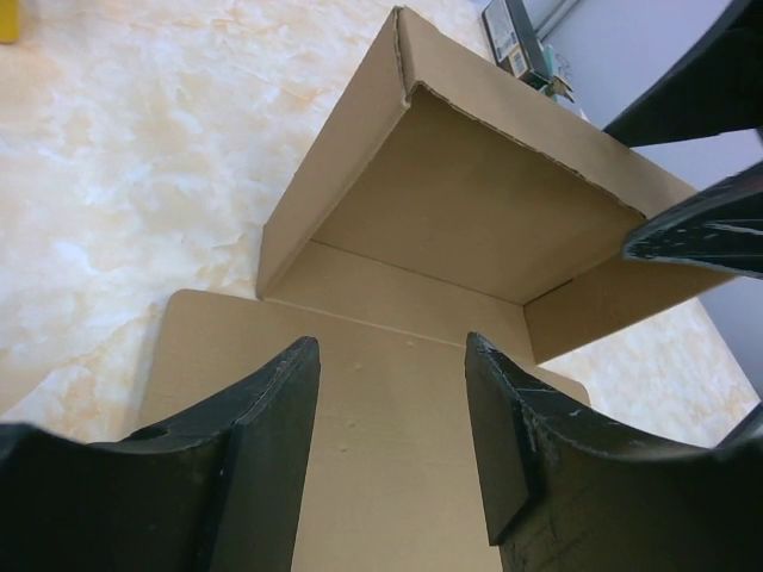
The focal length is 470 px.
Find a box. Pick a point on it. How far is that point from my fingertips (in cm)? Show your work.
Where the fingertips would meet: pixel (390, 346), depth ≈ 14.9 cm
Box: pixel (515, 47), depth ≈ 63.8 cm
Forward = object depth - fingertip depth = 63.8 - 14.9 = 48.9 cm
Right of the fingertips ≈ 17.6 cm
Down from the fingertips ≈ -35.0 cm
Straight-line distance = √(forward² + right² + down²) = √(48.9² + 17.6² + (-35.0)²) = 62.7 cm
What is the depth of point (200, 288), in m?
0.291
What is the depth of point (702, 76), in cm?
24.4
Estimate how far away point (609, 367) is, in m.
0.478
